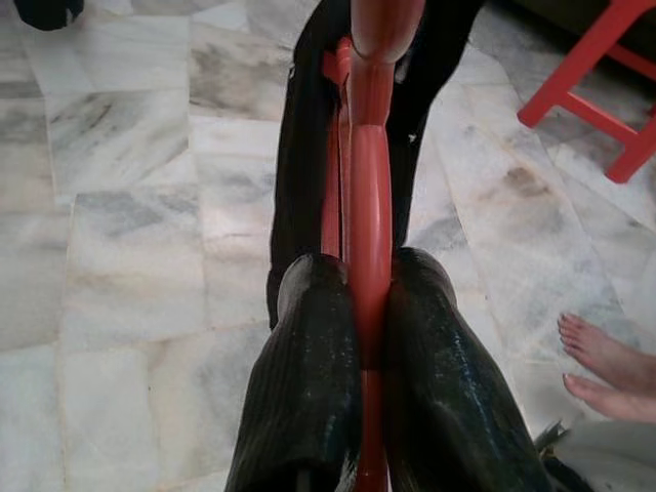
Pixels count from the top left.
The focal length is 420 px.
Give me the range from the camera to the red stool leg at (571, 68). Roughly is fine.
It's about 1.03 m away.
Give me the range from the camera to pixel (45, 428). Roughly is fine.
It's about 0.69 m away.
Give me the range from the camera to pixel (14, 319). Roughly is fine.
It's about 0.77 m away.
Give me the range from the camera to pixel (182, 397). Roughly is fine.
It's about 0.74 m away.
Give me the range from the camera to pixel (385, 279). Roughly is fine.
It's about 0.08 m away.
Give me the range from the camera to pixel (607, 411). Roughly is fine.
It's about 0.81 m away.
